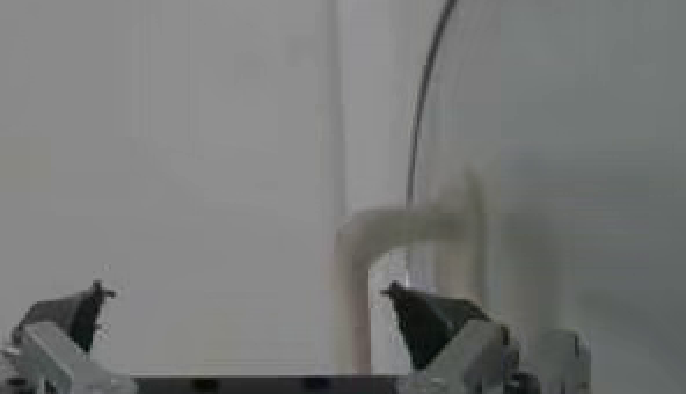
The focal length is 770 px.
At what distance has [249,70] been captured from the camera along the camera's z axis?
1.811 ft

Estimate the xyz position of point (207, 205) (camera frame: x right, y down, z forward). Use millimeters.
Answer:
(-99, 6, 550)

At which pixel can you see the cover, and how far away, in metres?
[670, 207], 0.213 metres

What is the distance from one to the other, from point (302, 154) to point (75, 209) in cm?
17.0

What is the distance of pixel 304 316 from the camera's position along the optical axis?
1.855ft

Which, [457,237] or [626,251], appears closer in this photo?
[626,251]

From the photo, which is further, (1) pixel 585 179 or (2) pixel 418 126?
(2) pixel 418 126

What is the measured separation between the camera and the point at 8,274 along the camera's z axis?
50.8 cm

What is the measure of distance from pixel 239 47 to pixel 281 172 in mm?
97

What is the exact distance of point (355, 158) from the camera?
533mm

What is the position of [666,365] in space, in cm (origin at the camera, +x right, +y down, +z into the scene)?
(8.1, 4.2, 21.8)

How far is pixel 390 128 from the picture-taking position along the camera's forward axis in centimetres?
44.9

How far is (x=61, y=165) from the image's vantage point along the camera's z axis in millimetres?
517

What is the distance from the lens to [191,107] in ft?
1.78

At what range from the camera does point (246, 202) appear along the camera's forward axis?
0.56m

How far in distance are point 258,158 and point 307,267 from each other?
0.283 ft

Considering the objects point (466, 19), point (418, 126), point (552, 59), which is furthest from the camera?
point (418, 126)

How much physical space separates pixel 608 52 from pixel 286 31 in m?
0.35
